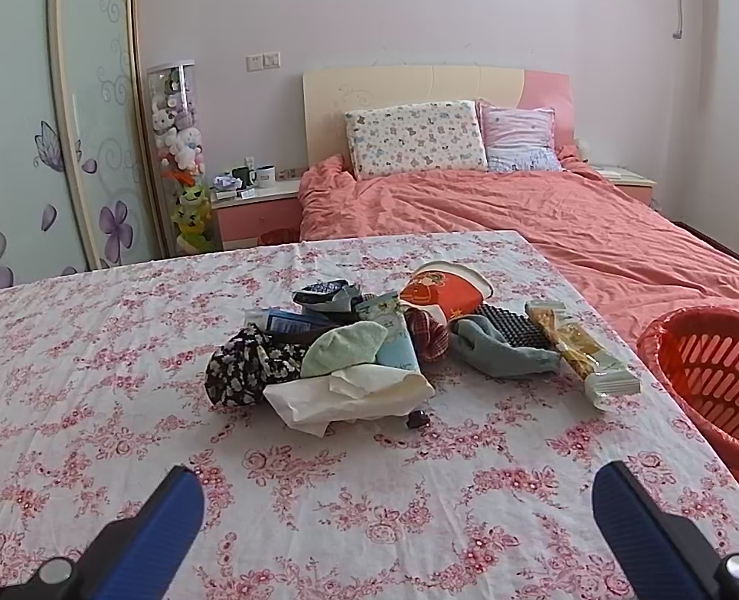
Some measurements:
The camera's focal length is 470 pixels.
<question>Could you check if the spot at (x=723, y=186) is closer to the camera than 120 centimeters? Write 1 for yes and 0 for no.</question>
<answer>0</answer>
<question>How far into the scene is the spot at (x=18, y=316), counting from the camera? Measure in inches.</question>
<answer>21.7 inches</answer>
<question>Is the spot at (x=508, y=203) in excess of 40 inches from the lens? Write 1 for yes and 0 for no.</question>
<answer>1</answer>
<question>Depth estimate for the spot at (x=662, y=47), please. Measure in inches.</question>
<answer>89.7 inches</answer>
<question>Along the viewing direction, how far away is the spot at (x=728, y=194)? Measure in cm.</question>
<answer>233.0 centimeters</answer>
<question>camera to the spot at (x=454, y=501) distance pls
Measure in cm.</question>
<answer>26.6 centimeters</answer>
